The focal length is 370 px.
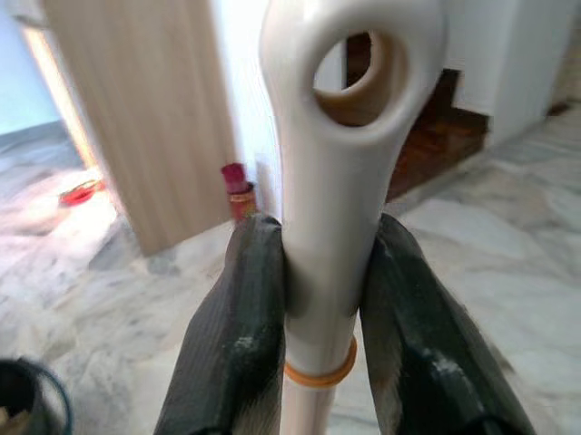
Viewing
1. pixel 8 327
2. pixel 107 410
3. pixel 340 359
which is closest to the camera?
pixel 340 359

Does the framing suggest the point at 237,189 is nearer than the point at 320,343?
No

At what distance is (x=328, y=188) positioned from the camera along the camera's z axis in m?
0.067

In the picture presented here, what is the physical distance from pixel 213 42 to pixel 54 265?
0.967 meters

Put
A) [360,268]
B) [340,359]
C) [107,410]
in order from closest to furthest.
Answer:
[360,268]
[340,359]
[107,410]

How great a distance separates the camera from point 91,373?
95.6 centimetres

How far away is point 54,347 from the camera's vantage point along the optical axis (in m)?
1.029

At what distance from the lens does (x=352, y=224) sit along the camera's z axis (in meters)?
0.073

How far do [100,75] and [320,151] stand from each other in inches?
45.00

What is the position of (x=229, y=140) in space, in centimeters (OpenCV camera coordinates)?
(-23.8, -27.2, 133.1)

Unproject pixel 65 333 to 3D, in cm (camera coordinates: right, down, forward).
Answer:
(-66.6, 33.9, 106.8)

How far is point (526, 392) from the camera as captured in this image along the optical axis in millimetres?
848

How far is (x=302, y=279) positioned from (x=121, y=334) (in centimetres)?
113.1

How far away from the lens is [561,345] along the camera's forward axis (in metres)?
0.917

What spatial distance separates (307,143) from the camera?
0.207 feet

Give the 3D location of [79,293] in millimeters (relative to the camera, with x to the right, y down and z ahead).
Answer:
(-704, 251, 1201)

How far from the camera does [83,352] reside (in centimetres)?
101.0

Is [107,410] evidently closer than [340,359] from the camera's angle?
No

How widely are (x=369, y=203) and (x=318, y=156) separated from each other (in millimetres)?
15

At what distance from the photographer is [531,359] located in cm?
89.8

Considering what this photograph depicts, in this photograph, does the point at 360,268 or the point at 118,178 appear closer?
the point at 360,268
